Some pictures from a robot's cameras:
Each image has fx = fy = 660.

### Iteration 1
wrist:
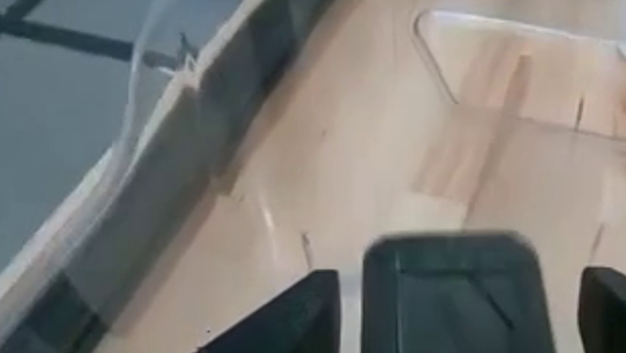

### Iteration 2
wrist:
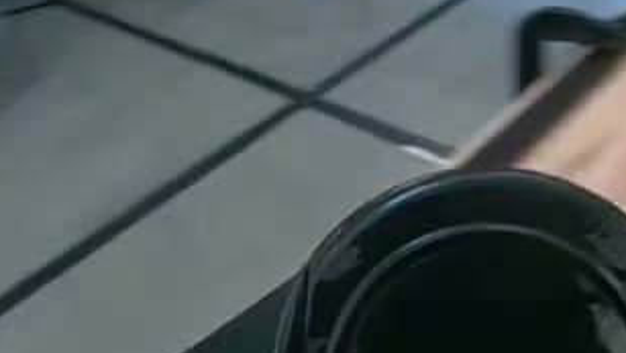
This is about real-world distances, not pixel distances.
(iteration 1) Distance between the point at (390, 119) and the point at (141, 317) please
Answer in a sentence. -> The real-world distance between the point at (390, 119) and the point at (141, 317) is approximately 119 mm.

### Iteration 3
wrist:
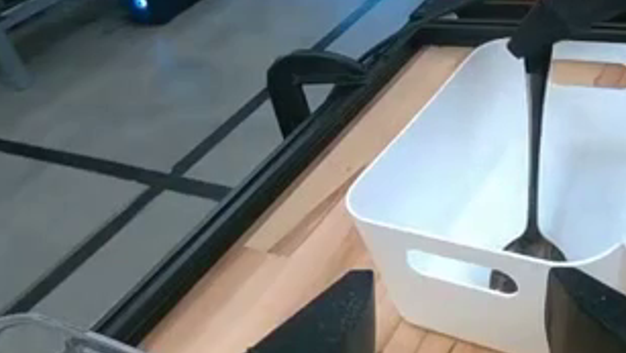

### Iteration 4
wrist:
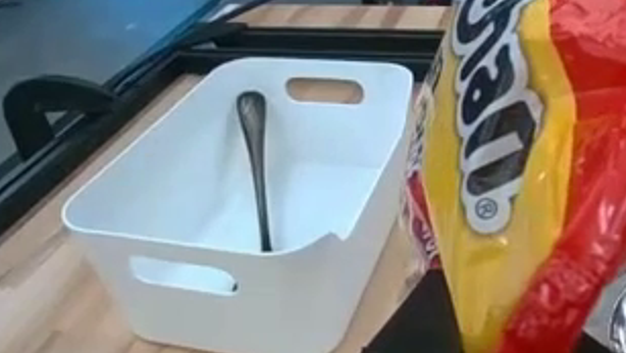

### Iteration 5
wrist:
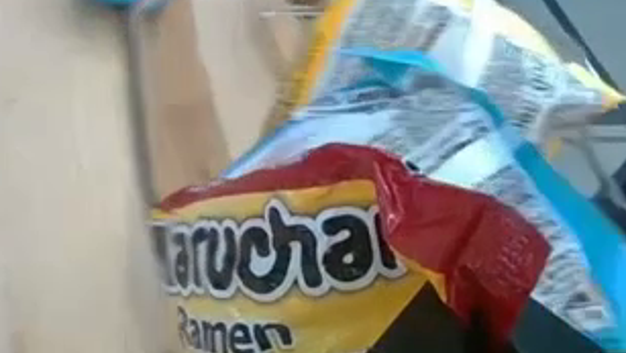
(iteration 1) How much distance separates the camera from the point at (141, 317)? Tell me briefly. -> The scene depth at the point at (141, 317) is 214 mm.
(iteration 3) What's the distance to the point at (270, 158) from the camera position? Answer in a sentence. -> The distance between the lens and the point at (270, 158) is 523 mm.
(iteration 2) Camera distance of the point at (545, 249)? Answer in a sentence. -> The estimated depth of the point at (545, 249) from the camera is 65 mm.
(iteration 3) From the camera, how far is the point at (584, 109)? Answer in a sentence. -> In camera coordinates, the point at (584, 109) has a depth of 419 mm.
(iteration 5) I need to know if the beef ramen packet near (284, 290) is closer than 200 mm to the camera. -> Yes.
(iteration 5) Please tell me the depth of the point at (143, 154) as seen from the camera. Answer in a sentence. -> Seen from the camera, the point at (143, 154) lies at a depth of 294 mm.
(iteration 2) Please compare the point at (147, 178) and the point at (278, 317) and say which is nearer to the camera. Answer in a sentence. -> Comparing the point at (147, 178) with the point at (278, 317), the nearer to the camera is the point at (278, 317).
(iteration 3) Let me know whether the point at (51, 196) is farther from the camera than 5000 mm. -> No.
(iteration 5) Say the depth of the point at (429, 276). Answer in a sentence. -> The range from the camera to the point at (429, 276) is 94 mm.
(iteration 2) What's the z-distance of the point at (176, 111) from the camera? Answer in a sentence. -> The distance between the lens and the point at (176, 111) is 2438 mm.
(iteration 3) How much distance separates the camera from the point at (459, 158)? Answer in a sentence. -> In camera coordinates, the point at (459, 158) has a depth of 422 mm.
